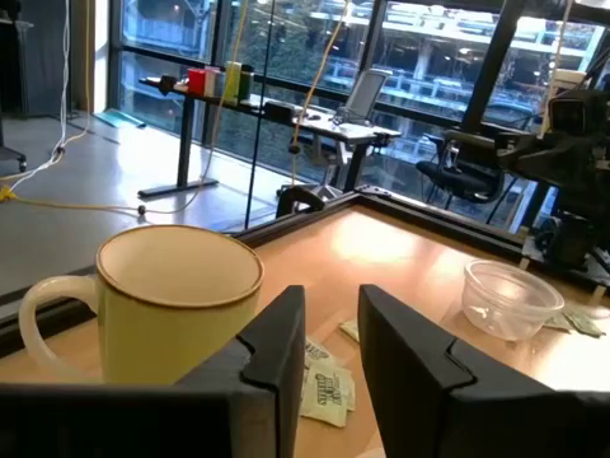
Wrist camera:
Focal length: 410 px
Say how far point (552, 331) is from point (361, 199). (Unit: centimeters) 41.1 centimeters
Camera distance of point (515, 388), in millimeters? 58 millimeters
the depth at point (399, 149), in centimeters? 350.8 centimeters
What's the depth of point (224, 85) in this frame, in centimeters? 248.7 centimeters
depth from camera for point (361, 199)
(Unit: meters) 0.828 meters
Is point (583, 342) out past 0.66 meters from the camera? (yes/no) No
